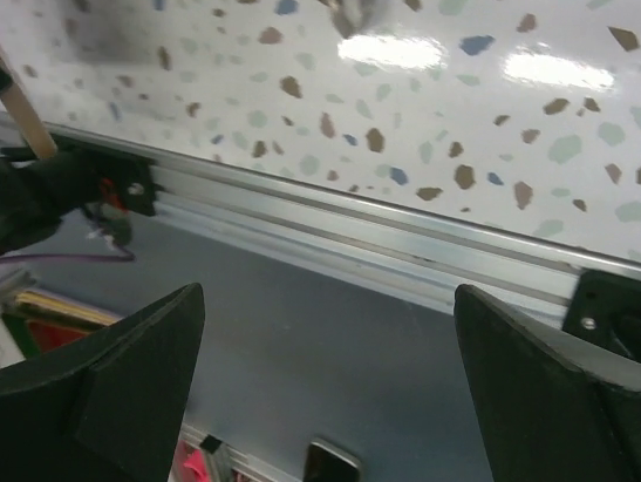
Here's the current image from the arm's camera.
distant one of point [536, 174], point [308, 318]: Point [308, 318]
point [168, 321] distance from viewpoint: 11.9 cm
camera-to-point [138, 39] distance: 40.2 cm
